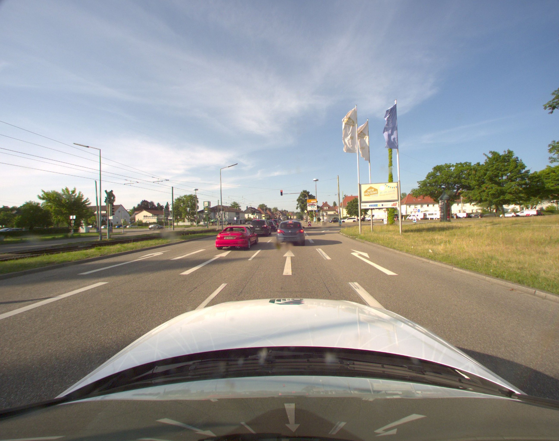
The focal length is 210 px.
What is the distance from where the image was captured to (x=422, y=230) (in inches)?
774

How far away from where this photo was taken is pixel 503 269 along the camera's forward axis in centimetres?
553

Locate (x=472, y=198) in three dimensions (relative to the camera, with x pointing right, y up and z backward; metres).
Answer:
(32.72, 3.61, -36.21)

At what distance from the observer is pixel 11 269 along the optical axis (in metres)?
6.14

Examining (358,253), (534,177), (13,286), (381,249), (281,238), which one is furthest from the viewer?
(534,177)

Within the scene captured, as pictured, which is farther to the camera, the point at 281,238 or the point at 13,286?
the point at 281,238

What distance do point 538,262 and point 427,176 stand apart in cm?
5991

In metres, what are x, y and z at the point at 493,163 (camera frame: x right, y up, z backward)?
(34.37, 9.00, -34.14)

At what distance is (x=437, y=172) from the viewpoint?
166ft

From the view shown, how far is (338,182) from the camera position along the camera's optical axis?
4102 cm

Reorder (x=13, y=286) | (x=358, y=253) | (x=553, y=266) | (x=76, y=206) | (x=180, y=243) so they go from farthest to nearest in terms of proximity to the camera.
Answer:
1. (x=76, y=206)
2. (x=180, y=243)
3. (x=358, y=253)
4. (x=553, y=266)
5. (x=13, y=286)

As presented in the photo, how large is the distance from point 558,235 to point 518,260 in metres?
9.94

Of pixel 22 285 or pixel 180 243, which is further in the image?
pixel 180 243

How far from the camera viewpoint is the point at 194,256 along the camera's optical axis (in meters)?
9.00

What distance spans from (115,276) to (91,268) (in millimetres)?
1830

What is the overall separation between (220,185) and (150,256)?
19.7m

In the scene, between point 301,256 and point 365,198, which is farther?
point 365,198

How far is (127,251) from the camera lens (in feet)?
32.8

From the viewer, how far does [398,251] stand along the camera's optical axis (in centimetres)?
926

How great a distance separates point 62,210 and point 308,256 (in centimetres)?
6129

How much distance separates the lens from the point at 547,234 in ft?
41.9

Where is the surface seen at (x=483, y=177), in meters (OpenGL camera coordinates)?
(35.65, 7.33, -37.29)

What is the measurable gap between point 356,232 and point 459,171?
42.6m
